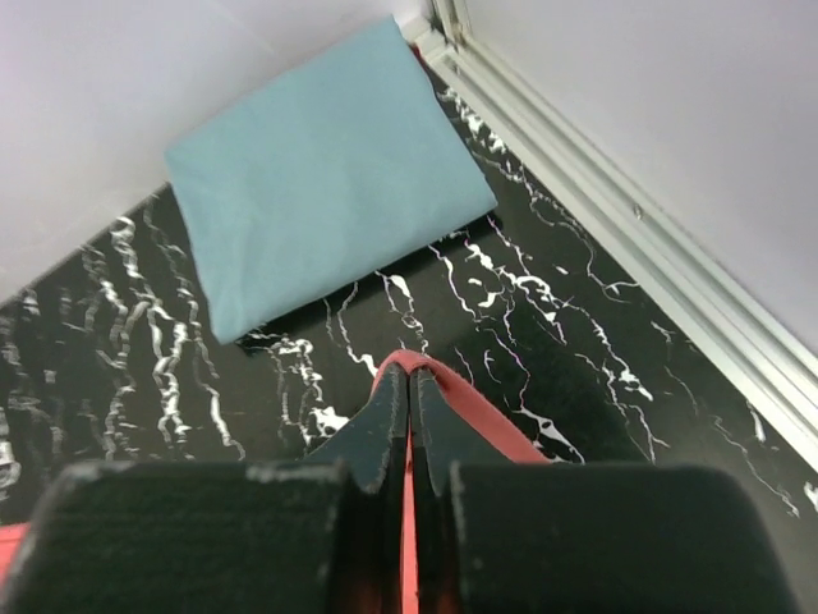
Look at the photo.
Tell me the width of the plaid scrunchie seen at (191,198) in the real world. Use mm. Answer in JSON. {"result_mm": null}
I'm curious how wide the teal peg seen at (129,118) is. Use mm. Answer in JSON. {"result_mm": null}
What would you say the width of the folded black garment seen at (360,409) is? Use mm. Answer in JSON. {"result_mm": null}
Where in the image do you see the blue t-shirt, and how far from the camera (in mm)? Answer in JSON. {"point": [320, 179], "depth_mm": 439}
